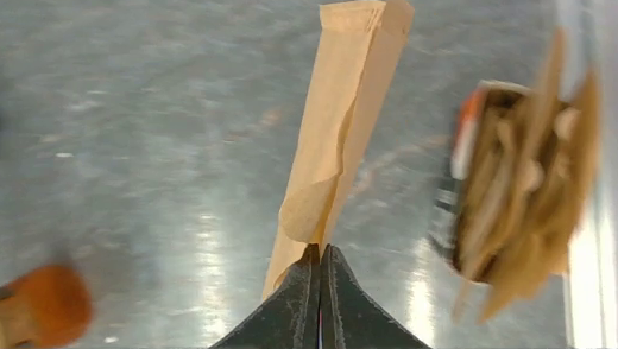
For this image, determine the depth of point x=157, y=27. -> 0.539 meters
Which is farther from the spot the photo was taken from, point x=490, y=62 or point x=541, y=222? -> Point x=490, y=62
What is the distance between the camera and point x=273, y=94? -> 0.516 meters
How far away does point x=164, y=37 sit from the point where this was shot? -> 0.537 meters
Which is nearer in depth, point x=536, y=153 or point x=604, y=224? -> Point x=536, y=153
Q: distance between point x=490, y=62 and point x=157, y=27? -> 0.334 meters
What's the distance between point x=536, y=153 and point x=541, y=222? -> 0.043 meters
